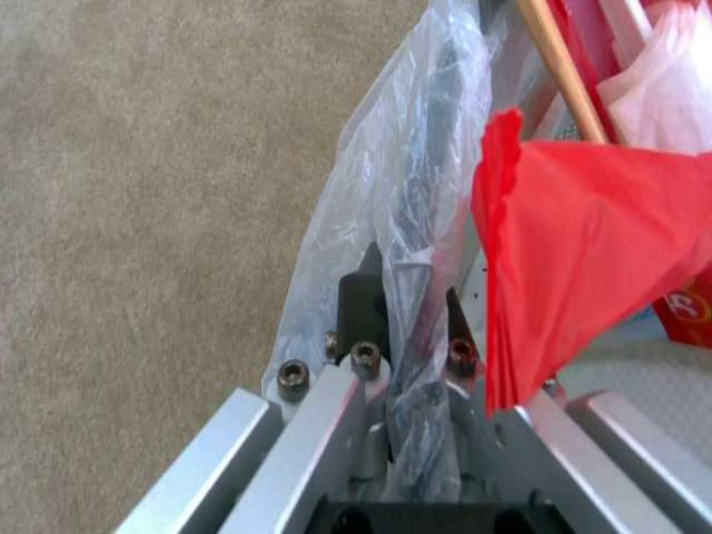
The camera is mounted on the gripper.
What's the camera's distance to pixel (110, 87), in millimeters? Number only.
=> 477
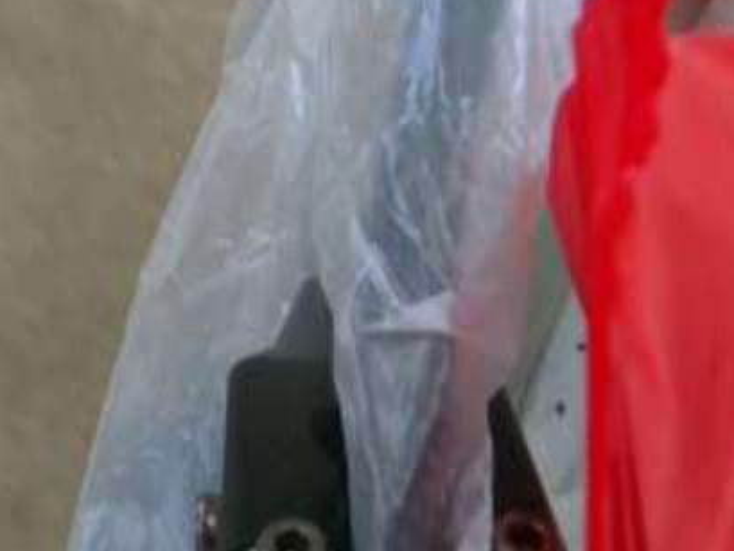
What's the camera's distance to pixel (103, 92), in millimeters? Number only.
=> 428
